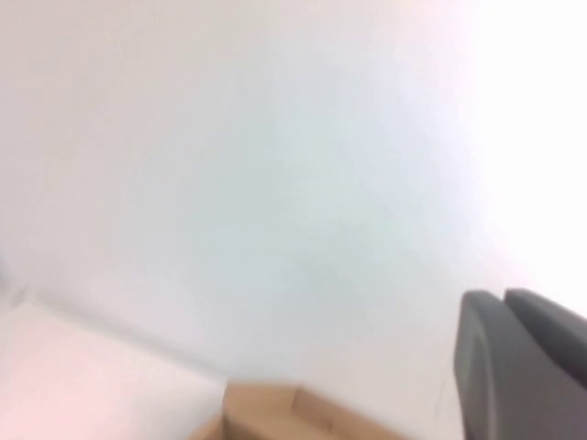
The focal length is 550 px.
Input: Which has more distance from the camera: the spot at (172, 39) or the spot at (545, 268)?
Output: the spot at (172, 39)
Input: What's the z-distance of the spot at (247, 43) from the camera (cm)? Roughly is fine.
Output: 71 cm
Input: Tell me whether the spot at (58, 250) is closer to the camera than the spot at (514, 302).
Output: no
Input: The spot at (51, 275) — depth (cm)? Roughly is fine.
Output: 106 cm
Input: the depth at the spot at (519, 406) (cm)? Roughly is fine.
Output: 6 cm
